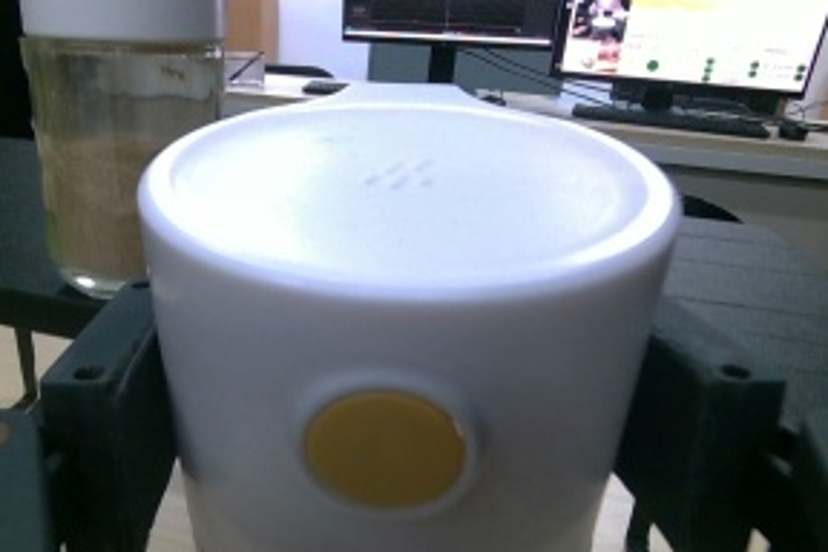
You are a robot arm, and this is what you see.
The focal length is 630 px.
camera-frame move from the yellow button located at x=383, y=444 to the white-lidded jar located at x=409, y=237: 0 centimeters right, 2 centimeters up and 0 centimeters forward
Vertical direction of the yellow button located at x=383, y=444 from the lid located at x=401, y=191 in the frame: down
